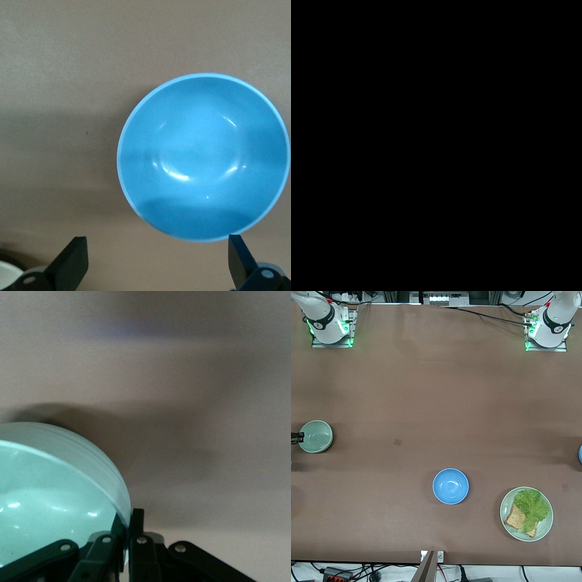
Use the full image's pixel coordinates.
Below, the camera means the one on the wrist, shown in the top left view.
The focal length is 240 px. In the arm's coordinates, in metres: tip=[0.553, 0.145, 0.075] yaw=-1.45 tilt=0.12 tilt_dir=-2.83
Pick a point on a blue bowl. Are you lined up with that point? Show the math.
Blue bowl: pixel (204, 157)
Spot straight below the gripper: (160, 213)
Gap right in the picture: about 0.043 m
Gap up in the picture: about 0.037 m
Picture right, in the arm's axes = (cos(yaw), sin(yaw)) = (cos(-1.45), sin(-1.45)) = (0.121, -0.993)
Picture up, in the arm's axes = (-sin(yaw), cos(yaw)) = (0.993, 0.121)
Move = gap right * picture right + gap up * picture up = 0.043 * (0.121, -0.993) + 0.037 * (0.993, 0.121) = (0.042, -0.038) m
Goal = tip + move = (0.553, 0.145) + (0.042, -0.038) = (0.595, 0.107) m
Distance to move = sqrt(0.042^2 + (-0.038)^2) = 0.057 m
Lined up (within 0.02 m)? 0.057 >= 0.02, so no
